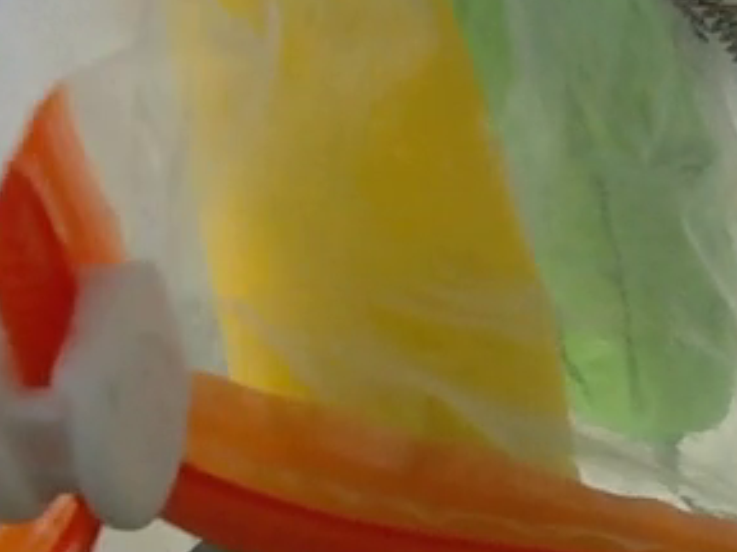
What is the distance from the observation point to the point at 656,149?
25.6cm

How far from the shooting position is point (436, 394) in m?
0.113

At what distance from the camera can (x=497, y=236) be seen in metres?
0.117

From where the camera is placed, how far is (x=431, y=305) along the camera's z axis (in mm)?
115

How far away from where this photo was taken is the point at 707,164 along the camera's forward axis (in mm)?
254

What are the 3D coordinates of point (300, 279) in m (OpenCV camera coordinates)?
(-0.007, 0.001, 0.116)

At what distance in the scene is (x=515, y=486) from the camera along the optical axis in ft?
0.357

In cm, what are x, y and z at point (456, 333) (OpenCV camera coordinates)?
(0.9, 0.6, 11.4)

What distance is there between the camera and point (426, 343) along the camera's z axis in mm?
114

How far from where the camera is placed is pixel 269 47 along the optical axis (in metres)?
0.120

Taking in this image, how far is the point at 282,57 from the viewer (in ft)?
0.393
